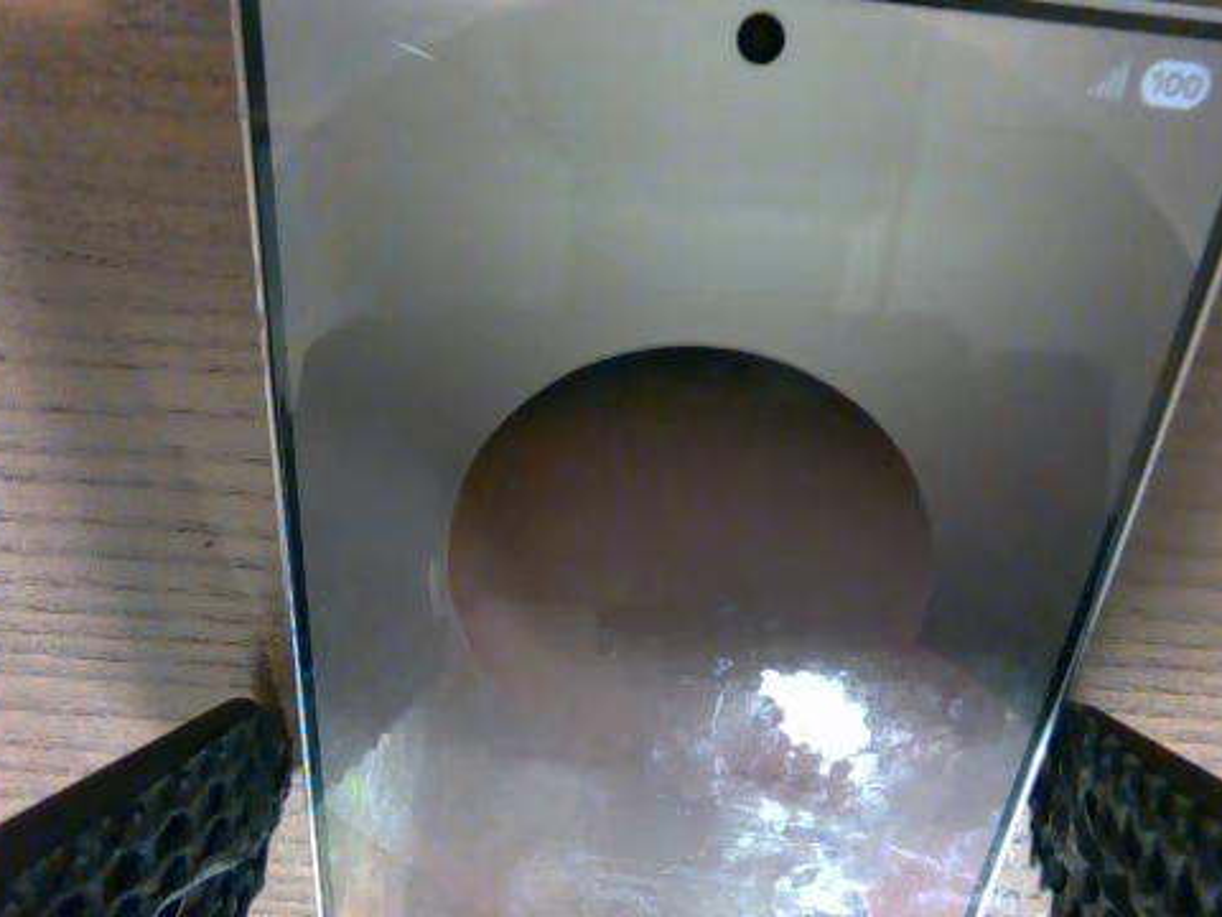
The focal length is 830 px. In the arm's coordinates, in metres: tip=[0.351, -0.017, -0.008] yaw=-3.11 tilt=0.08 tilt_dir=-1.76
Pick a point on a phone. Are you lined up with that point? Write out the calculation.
Phone: at (739, 271)
Going straight down, the gripper lands at: (655, 752)
Gap right in the picture: about 0.007 m
Gap up in the picture: about 0.056 m
Picture right, in the arm's axes = (cos(yaw), sin(yaw)) = (cos(-3.11), sin(-3.11)) = (-1.000, -0.032)
Picture up, in the arm's axes = (-sin(yaw), cos(yaw)) = (0.032, -1.000)
Move = gap right * picture right + gap up * picture up = 0.007 * (-1.000, -0.032) + 0.056 * (0.032, -1.000) = (-0.005, -0.056) m
Goal = tip + move = (0.351, -0.017) + (-0.005, -0.056) = (0.346, -0.073) m
Length of the move = sqrt((-0.005)^2 + (-0.056)^2) = 0.056 m
Lined up (within 0.02 m)? 0.056 >= 0.02, so no
